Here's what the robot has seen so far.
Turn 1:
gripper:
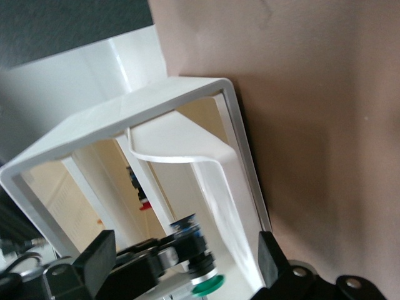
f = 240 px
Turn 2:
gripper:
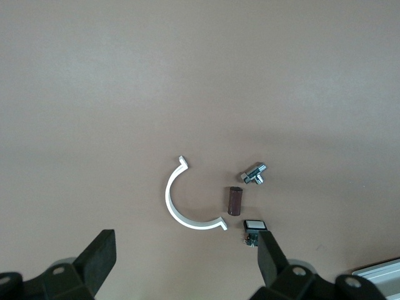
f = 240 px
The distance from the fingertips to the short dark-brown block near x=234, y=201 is 39 centimetres.
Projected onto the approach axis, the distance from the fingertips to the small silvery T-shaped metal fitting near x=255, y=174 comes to 37 centimetres.
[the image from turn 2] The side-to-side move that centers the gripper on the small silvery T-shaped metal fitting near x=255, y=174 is 13 centimetres to the right.
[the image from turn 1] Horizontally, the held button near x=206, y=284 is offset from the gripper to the right.
